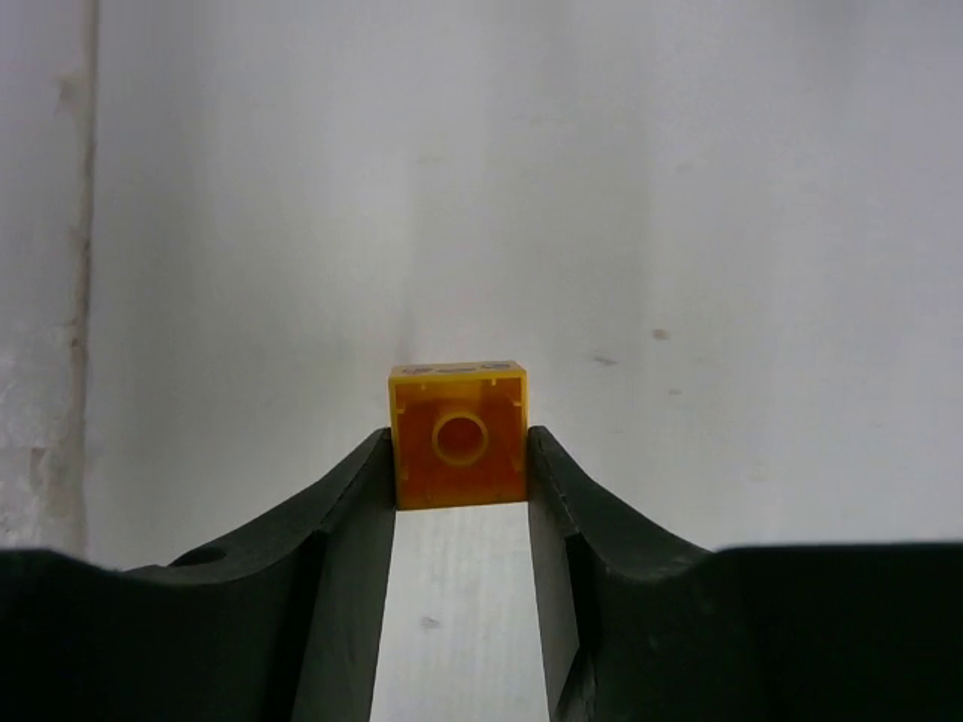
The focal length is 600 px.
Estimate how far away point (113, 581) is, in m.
0.041
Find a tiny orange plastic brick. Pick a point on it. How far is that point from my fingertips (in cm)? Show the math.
Where the fingertips would meet: pixel (463, 442), depth: about 14.9 cm
Tiny orange plastic brick: pixel (459, 414), depth: about 13.3 cm
Forward = object depth - fingertip depth = 13.3 - 14.9 = -1.6 cm
Right of the fingertips: about 0.0 cm
Down from the fingertips: about -0.8 cm
Straight-line distance = sqrt(forward^2 + right^2 + down^2) = sqrt((-1.6)^2 + 0.0^2 + (-0.8)^2) = 1.8 cm
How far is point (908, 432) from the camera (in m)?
0.278
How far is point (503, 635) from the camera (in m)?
0.226
